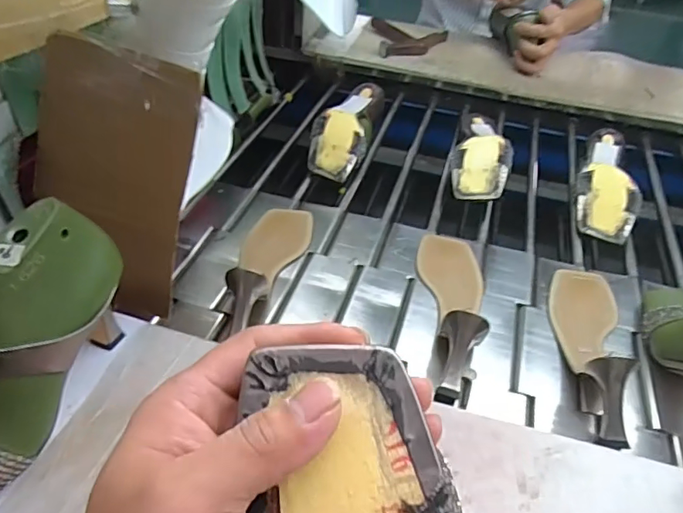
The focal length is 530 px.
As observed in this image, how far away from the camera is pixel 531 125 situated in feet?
3.245

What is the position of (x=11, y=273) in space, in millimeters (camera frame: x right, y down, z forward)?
(-207, 11, 334)

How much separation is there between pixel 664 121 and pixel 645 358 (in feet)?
1.886

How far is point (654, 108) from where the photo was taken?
37.70 inches

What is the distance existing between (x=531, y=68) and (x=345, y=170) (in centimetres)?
47.3

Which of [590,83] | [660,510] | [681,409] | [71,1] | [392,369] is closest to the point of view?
[392,369]

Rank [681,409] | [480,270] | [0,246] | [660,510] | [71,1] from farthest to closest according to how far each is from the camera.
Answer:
1. [480,270]
2. [681,409]
3. [71,1]
4. [660,510]
5. [0,246]

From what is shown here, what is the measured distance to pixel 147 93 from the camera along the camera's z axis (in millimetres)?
414

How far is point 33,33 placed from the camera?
1.318 feet

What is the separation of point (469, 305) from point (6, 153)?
1.532 feet

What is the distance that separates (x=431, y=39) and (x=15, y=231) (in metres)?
0.934

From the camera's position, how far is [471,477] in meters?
0.400

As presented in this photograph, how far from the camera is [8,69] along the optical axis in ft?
1.297

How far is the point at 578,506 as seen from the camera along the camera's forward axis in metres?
0.388

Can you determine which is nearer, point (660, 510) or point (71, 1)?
point (660, 510)

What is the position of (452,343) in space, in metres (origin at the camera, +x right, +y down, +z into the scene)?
(0.108, 0.084, 0.516)

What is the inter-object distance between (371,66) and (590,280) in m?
0.579

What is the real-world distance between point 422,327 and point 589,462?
213 mm

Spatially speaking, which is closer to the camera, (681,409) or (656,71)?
(681,409)

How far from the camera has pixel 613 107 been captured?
0.931 m

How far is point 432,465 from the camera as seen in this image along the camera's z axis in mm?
194

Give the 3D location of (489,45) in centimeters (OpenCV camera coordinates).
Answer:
(30.2, -43.1, 108.3)

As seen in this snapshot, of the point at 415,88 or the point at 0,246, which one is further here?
the point at 415,88
